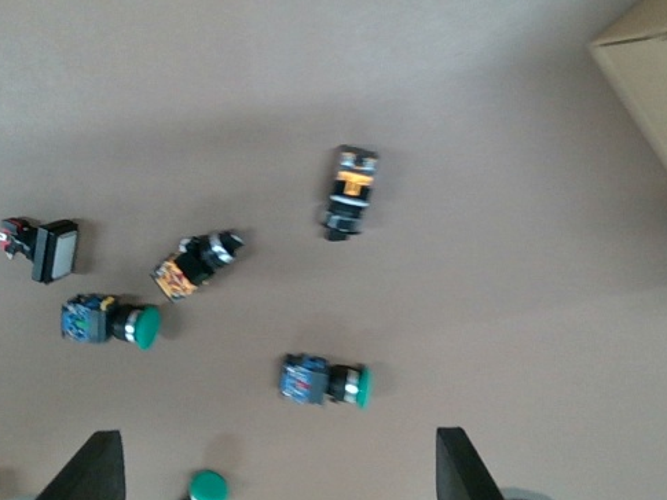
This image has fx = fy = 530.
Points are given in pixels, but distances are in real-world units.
> distance the spot at pixel <319, 410> and the spot at pixel <217, 486>
Answer in a sentence.
The distance of the spot at pixel <319, 410> from the spot at pixel <217, 486> is about 0.126 meters.
> distance the spot at pixel <168, 143> and the spot at pixel <226, 260>
Answer in a sentence.
The distance of the spot at pixel <168, 143> from the spot at pixel <226, 260> is about 0.108 meters.
> distance the spot at pixel <543, 449> and the spot at pixel <151, 364>
Answer in a sentence.
The distance of the spot at pixel <543, 449> from the spot at pixel <151, 364> is about 0.385 meters.
> Depth reading at the spot at pixel <248, 371>? Answer in a sentence.
From the lens, the spot at pixel <248, 371> is about 0.497 meters away.
> Please tell me the depth of the spot at pixel <543, 449> as seen from the camera. Answer in a sentence.
In camera coordinates, the spot at pixel <543, 449> has a depth of 0.521 meters.
> camera to the spot at pixel <168, 143> distance pls
Answer in a sentence.
In camera coordinates, the spot at pixel <168, 143> has a depth of 0.435 meters.
